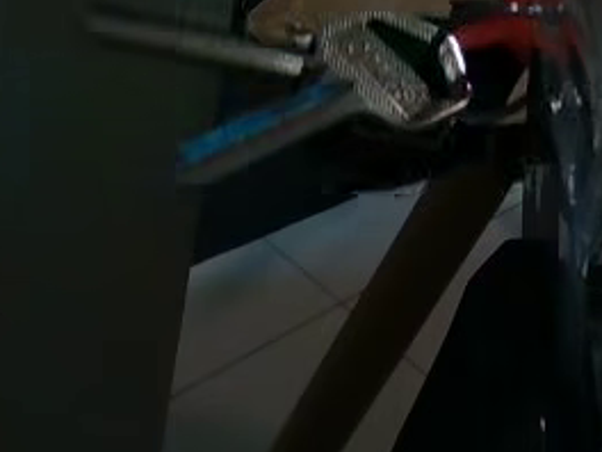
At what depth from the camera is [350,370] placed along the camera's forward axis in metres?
0.589

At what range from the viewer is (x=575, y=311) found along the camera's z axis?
8.0 cm

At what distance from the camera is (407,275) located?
0.560m

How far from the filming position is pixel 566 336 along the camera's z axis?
0.256ft

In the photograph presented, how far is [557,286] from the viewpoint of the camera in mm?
83
